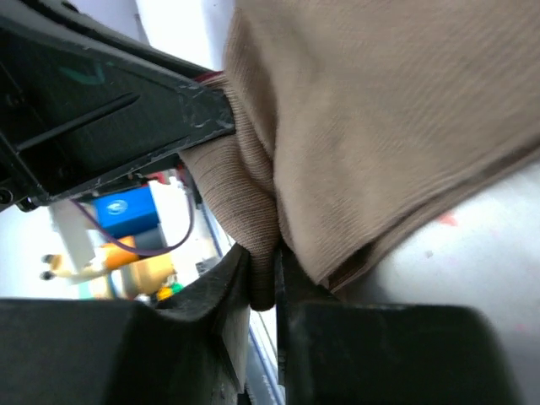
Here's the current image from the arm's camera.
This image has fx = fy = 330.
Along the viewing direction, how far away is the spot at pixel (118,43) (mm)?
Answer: 124
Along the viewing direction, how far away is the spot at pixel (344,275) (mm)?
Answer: 93
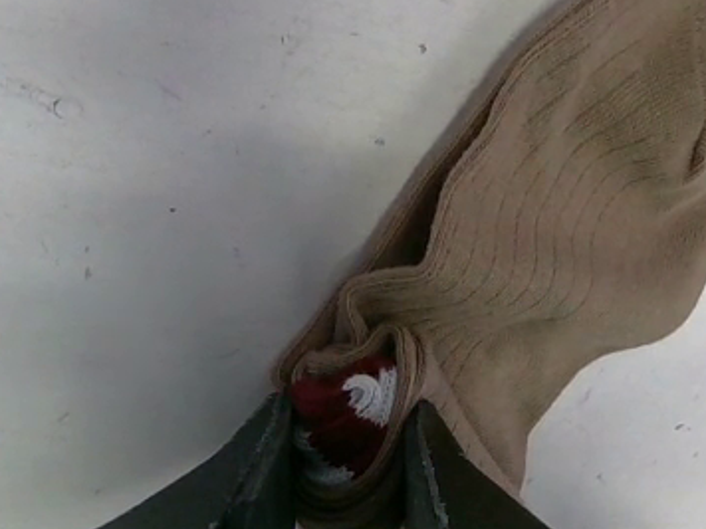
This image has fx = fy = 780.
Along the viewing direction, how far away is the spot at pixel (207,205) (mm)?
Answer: 130
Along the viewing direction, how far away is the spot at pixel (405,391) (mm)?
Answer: 142
